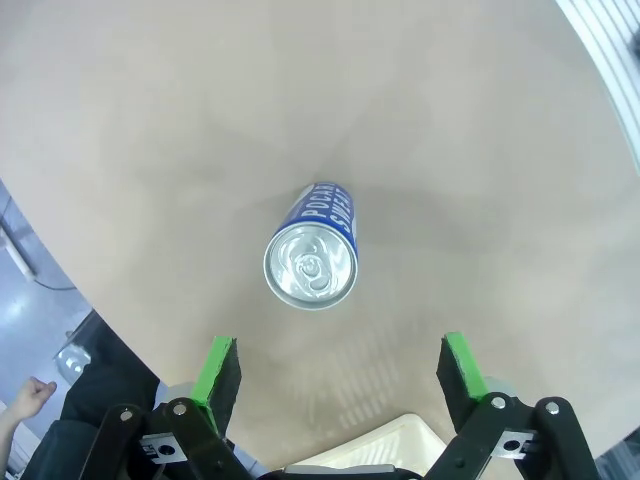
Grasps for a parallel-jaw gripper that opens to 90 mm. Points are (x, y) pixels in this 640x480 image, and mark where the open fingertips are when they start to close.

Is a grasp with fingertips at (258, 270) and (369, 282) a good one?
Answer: Yes

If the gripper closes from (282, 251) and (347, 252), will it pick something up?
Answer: No

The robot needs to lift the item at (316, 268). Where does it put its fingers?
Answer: [[257, 235], [372, 264]]

